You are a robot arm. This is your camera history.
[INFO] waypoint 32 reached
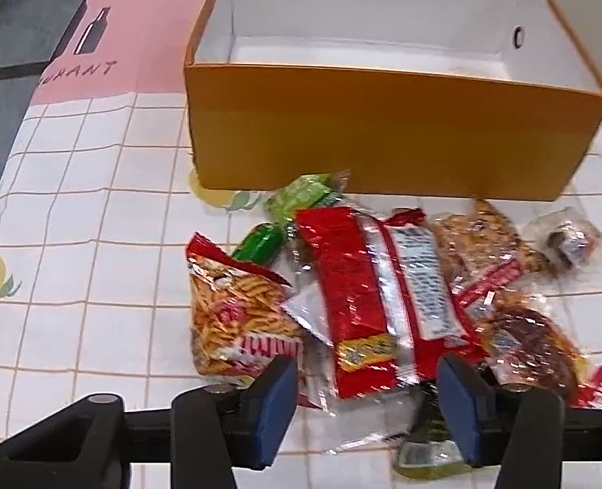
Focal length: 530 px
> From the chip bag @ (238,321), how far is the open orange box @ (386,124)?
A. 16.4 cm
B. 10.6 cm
A
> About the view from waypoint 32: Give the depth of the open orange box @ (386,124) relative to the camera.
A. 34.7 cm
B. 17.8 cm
A
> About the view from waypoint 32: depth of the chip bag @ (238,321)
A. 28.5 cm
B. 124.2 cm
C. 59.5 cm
A
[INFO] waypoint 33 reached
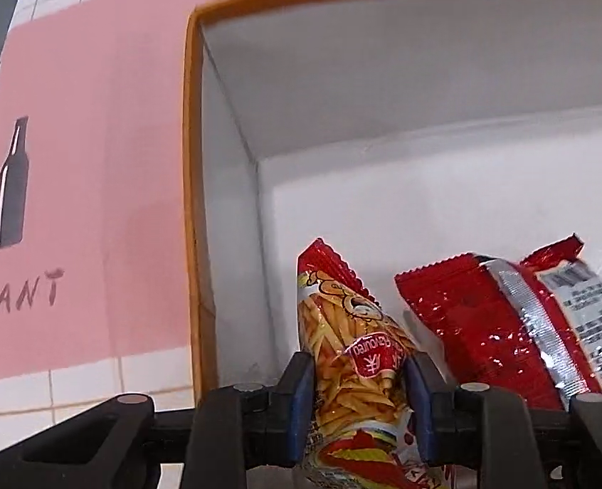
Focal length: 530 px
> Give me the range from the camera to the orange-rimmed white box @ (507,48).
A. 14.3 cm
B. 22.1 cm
B
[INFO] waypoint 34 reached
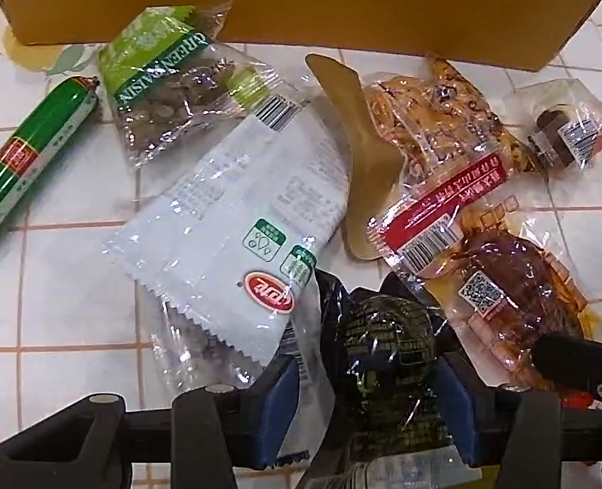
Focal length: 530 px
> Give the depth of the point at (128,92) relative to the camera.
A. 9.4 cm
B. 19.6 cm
B
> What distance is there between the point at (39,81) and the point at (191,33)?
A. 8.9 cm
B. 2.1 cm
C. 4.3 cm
A
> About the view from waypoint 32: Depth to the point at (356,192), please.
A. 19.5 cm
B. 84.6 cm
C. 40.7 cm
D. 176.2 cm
C
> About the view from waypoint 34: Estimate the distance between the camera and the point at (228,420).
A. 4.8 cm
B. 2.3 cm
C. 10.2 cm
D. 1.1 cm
C
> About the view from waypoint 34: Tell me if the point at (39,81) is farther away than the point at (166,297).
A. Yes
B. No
A
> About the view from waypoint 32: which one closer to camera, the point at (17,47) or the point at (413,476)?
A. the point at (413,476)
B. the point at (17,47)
A
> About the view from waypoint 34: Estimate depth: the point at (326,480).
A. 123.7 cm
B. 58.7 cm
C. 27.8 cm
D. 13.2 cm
D
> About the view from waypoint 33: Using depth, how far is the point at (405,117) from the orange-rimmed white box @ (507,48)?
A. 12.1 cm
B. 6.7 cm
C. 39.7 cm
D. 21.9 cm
B
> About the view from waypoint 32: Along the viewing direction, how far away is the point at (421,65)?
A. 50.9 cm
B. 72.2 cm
A
